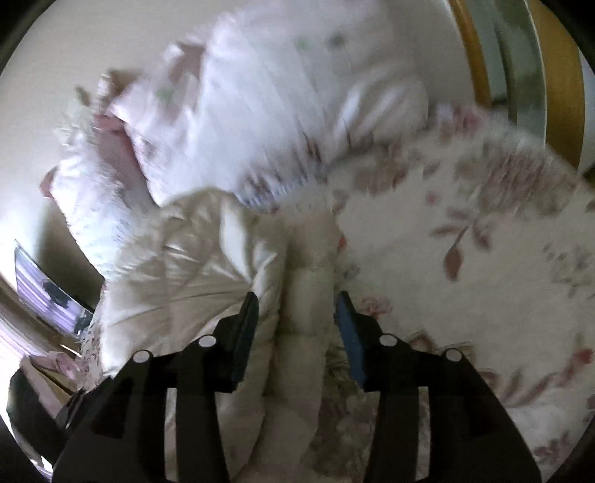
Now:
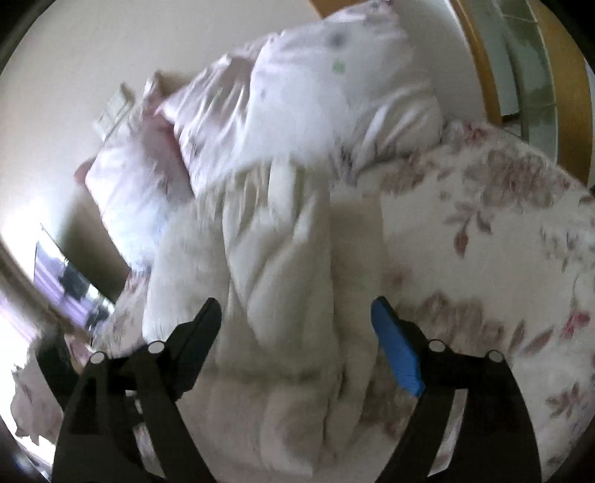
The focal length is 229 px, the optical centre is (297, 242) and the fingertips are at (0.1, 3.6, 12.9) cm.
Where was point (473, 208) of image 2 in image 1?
[467, 216]
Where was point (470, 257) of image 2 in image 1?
[464, 281]
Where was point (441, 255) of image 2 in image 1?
[429, 278]
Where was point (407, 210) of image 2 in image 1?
[387, 217]
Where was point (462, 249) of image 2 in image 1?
[455, 271]
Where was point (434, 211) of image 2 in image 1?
[421, 219]
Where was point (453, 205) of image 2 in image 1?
[444, 211]
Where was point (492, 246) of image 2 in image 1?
[490, 267]
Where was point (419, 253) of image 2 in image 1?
[402, 275]
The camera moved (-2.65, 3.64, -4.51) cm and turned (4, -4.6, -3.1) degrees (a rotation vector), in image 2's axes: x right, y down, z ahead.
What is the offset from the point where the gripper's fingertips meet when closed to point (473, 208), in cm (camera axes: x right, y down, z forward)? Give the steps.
In image 1: (467, 216)
Lens distortion: too large to triangulate
Depth by eye ≈ 21.8 cm
Right of the camera ≈ 21.7 cm
Down from the camera ≈ -4.2 cm
From the fingertips = (right, down, depth) - fingertips = (21.7, -4.2, 21.8) - (0.1, 3.6, 12.9) = (21.6, -7.8, 8.9) cm
If I closed now, would that point be between the fingertips? no
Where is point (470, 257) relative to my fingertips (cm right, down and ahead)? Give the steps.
In image 1: (464, 281)
Lens distortion: too large to triangulate
Depth by eye ≈ 18.3 cm
Right of the camera ≈ 17.7 cm
Down from the camera ≈ 1.5 cm
From the fingertips = (right, down, depth) - fingertips = (17.7, 1.5, 18.3) - (0.1, 3.6, 12.9) = (17.6, -2.1, 5.4) cm
If I closed now, would that point be between the fingertips? no
